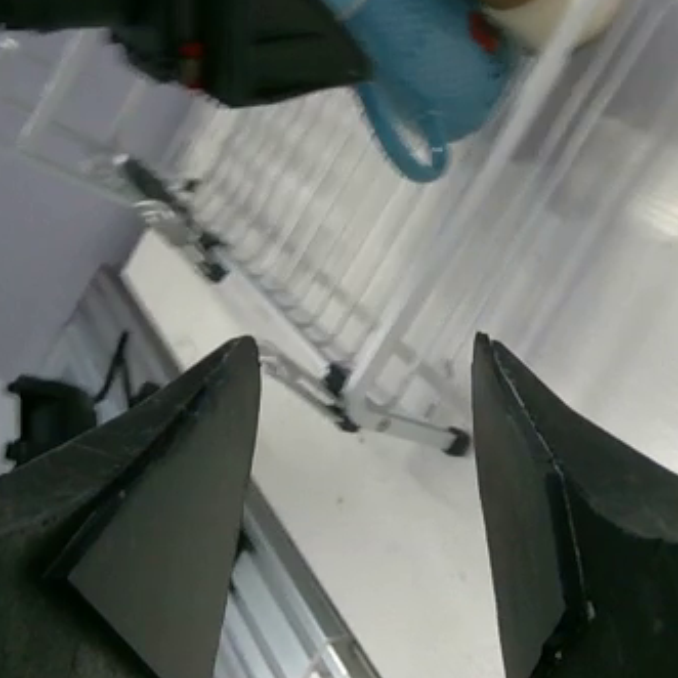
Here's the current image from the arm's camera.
Q1. Compute the distance along the gripper's forward axis from the finger tips to the light blue handled mug seen at (x=445, y=64). I need it in cm. Digits only.
A1. 27.0

Q2. What's the range from the camera to the rack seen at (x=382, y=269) in cm? Digits only.
A2. 54.2

Q3. distance left right from fingers to the light blue handled mug seen at (x=445, y=64) in cm? Digits only. Use signs: + is left.
A3. -3.2

